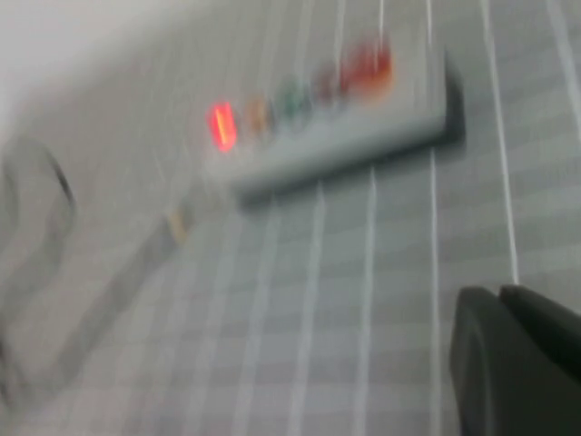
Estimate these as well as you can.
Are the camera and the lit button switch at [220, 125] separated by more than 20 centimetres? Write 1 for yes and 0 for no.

1

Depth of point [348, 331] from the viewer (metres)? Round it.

I'd estimate 0.37 metres.

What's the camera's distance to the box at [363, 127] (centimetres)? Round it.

39 centimetres, roughly.

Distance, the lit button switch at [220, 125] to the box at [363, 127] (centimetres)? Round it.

Looks like 13 centimetres.

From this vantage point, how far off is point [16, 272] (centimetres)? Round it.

About 76 centimetres from the camera.

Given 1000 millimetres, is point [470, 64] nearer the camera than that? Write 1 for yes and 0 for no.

1

